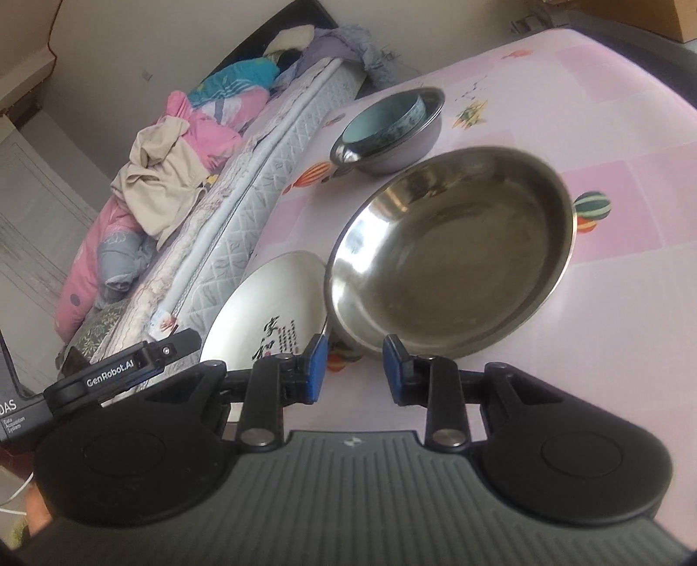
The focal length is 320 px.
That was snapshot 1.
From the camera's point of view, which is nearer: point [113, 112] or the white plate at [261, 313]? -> It looks like the white plate at [261, 313] is nearer.
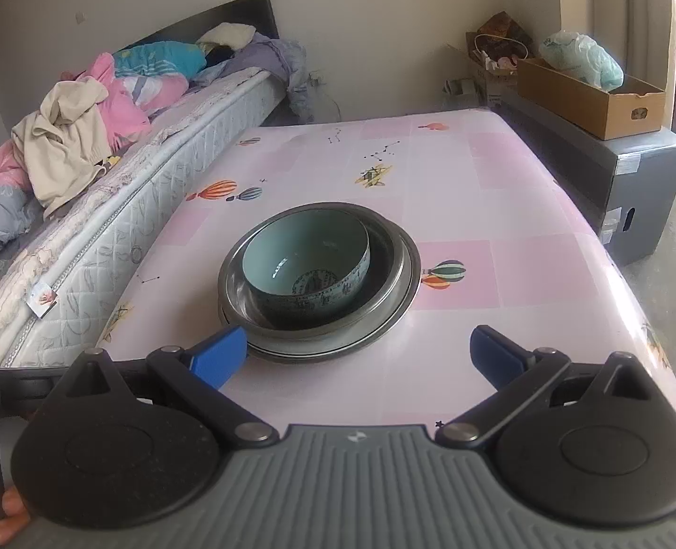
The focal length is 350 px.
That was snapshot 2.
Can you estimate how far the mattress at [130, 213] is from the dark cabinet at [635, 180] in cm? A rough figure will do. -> 124 centimetres or so.
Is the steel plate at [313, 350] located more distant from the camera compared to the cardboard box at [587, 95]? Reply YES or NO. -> NO
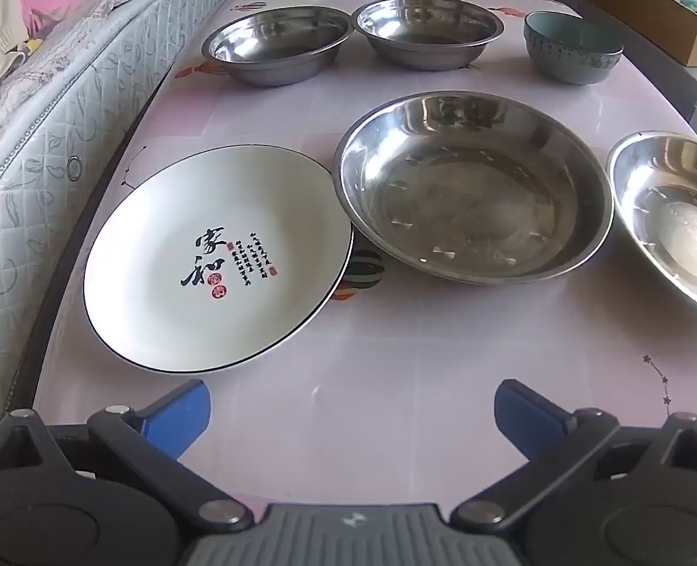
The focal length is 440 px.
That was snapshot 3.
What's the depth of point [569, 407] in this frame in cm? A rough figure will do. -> Around 22 centimetres.
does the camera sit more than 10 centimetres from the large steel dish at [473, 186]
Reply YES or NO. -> YES
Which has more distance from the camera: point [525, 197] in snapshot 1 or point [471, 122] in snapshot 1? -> The more distant is point [471, 122] in snapshot 1.
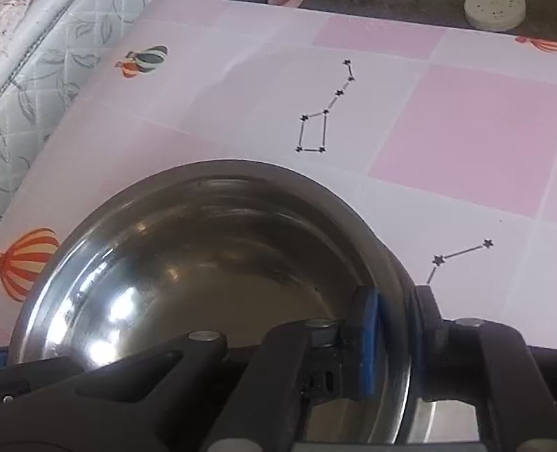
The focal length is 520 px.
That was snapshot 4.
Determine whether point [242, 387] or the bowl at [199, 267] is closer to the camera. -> The nearer one is point [242, 387].
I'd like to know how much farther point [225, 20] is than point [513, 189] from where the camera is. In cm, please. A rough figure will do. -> Looks like 18 centimetres.
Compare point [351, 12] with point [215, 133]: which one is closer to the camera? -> Point [215, 133] is the nearer one.
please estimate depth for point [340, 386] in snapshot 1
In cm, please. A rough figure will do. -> Close to 24 centimetres.
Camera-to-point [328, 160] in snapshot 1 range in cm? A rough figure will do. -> 54 centimetres or so.
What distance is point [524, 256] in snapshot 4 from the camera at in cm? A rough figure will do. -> Roughly 24 centimetres.
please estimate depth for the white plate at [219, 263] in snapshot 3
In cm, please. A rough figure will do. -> Close to 29 centimetres.
